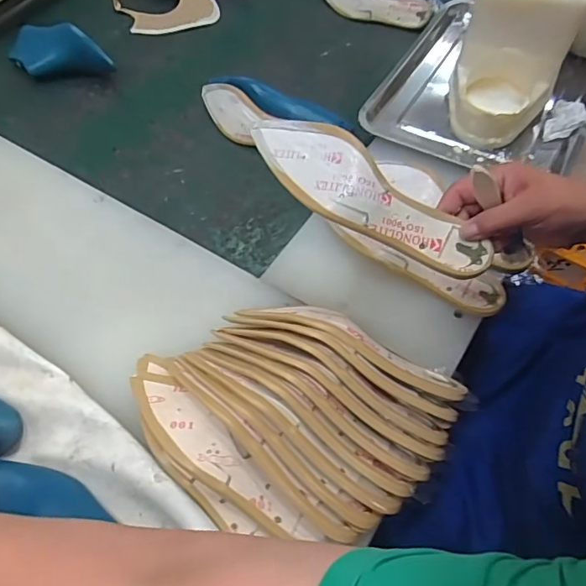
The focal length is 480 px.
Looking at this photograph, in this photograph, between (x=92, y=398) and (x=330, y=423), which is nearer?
(x=330, y=423)

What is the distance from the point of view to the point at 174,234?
2.073ft

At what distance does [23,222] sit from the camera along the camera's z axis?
653 millimetres

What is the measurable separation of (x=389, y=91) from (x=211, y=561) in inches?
27.90

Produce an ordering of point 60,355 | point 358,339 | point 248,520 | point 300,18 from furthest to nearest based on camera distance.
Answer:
1. point 300,18
2. point 60,355
3. point 358,339
4. point 248,520

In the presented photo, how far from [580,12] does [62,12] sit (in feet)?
3.247

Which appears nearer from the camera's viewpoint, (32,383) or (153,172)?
(32,383)

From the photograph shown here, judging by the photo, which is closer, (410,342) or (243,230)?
(410,342)

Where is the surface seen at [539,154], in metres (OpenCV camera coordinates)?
(0.344, -0.194, 0.683)

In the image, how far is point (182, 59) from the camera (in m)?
0.927

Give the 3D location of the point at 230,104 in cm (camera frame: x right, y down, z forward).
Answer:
(-10.2, -30.8, 77.4)

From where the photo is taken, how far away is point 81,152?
778mm

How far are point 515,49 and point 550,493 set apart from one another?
0.550m

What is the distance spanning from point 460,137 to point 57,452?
65.3cm

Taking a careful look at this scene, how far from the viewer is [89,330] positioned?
1.826 ft

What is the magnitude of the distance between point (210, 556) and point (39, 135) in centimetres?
79.6

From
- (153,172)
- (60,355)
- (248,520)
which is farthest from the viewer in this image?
(153,172)

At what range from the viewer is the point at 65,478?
46.1cm

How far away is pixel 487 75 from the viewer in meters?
0.681

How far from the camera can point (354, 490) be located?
1.405 ft

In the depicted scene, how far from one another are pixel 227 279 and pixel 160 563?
0.376m

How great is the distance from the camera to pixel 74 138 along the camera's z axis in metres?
0.798

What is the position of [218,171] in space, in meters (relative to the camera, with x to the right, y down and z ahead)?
(-0.120, -0.195, 0.765)
